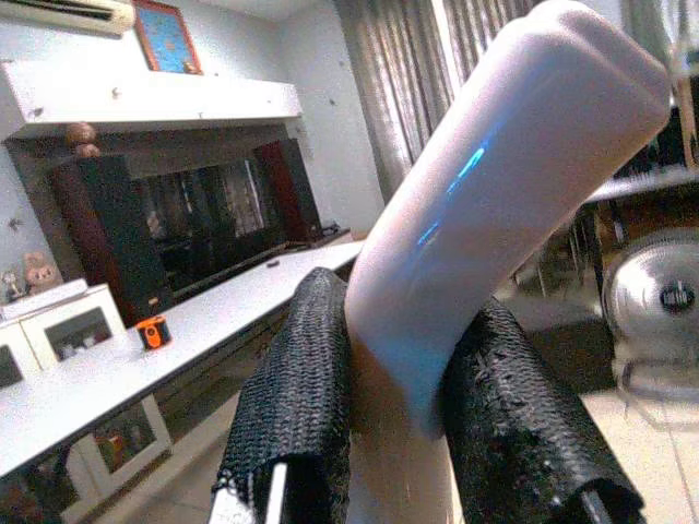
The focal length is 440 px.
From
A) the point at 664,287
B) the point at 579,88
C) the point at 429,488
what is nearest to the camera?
the point at 579,88

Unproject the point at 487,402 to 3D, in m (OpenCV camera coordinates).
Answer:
(0.019, 0.020, 0.060)

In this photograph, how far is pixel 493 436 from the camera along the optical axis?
0.187 feet

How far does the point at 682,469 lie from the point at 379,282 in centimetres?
138.1

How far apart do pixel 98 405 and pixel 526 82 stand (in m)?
1.053

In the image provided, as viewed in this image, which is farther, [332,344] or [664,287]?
[664,287]

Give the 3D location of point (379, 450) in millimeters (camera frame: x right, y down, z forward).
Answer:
(6, 34, 79)

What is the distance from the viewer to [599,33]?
0.206 ft

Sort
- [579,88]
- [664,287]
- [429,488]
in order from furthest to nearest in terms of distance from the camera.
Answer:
[664,287] > [429,488] > [579,88]

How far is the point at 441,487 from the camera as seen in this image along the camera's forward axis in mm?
86

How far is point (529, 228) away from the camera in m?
0.066

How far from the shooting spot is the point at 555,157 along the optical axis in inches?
2.48

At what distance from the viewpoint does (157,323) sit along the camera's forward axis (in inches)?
47.13

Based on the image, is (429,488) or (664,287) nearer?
(429,488)

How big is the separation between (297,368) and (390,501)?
4.2cm

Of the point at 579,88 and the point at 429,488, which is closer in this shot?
the point at 579,88

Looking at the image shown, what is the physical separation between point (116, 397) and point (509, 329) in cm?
103.4

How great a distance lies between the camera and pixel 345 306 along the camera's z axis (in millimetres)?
77

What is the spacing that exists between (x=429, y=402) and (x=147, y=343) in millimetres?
1267

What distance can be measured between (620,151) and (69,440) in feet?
3.319

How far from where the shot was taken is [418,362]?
71 mm

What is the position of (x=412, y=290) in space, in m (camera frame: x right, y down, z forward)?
(0.010, 0.005, 0.068)

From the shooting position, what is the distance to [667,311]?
49.97 inches
